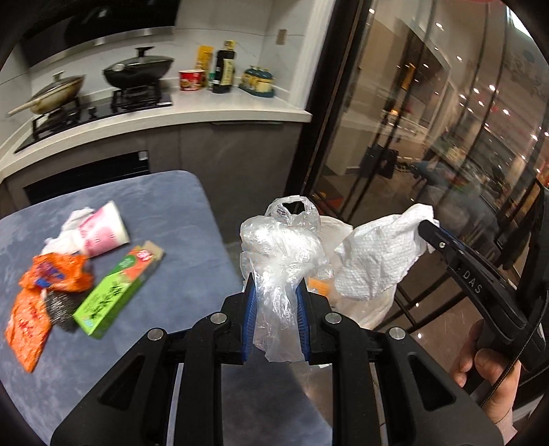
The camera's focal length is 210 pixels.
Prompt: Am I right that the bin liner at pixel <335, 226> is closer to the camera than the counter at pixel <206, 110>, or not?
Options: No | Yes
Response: Yes

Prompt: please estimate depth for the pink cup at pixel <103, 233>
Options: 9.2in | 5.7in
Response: 9.2in

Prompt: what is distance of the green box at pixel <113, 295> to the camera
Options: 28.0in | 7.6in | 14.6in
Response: 7.6in

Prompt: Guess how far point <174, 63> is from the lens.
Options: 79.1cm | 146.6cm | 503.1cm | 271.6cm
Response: 79.1cm

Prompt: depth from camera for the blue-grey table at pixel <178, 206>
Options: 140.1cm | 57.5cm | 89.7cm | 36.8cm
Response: 36.8cm

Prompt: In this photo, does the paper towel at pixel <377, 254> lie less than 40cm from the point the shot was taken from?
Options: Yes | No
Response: Yes

